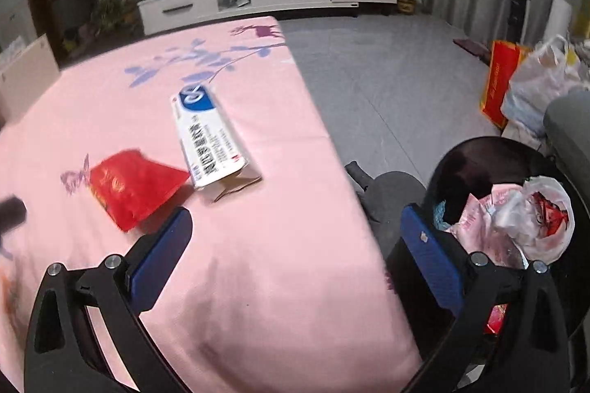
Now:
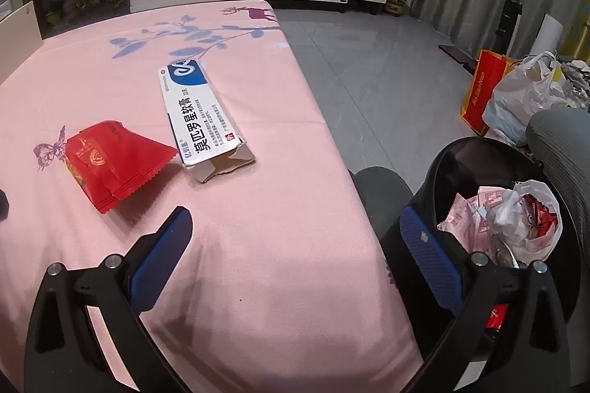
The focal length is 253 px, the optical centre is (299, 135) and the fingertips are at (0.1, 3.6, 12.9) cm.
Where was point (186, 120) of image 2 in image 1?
[196, 145]
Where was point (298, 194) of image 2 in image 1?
[301, 207]
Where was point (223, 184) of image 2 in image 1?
[233, 201]
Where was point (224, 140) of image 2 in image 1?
[230, 162]
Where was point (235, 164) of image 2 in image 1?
[243, 183]
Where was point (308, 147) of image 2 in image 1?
[311, 162]
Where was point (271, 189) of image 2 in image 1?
[276, 204]
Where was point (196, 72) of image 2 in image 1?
[205, 98]
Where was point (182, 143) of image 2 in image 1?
[193, 166]
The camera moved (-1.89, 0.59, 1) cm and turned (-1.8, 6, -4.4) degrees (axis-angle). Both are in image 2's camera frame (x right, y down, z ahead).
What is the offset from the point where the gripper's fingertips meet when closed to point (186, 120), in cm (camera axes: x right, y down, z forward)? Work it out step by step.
Same point in image 1: (196, 145)
Lens distortion: too large to triangulate
Depth by eye: about 16.5 cm
Right of the camera: about -7.9 cm
Down from the camera: about -1.1 cm
From the fingertips = (right, down, depth) - fingertips = (-7.9, -1.1, 16.5) - (0.1, 3.6, 12.9) = (-8.0, -4.7, 3.6) cm
Between the fingers? no
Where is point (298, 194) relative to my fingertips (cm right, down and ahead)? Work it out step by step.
Same point in image 1: (301, 207)
Lens distortion: small
Corrected for the turn = (301, 207) rotated by (1.8, -6, 4.4) degrees = (269, 198)
Shift in x = 269 - 298 = -29 px
Pixels from centre = 269 - 299 = -30 px
Depth = (focal length * move right - pixels from centre * move ahead) / shift = (253 * (-1.89) - (-30) * 1) / (-29) = (-478.17 - (-30)) / (-29) = -448.17 / (-29) = 15.5 cm
Right of the camera = (x - centre x) * depth / focal length = (298 - 299) * 15.5 / 253 = -0.1 cm
Down from the camera = (y - centre y) * depth / focal length = (194 - 135) * 15.5 / 253 = 3.6 cm
From the fingertips = (right, down, depth) - fingertips = (-0.1, 3.6, 15.5) - (0.1, 3.6, 12.9) = (-0.2, 0.0, 2.6) cm
Between the fingers? no
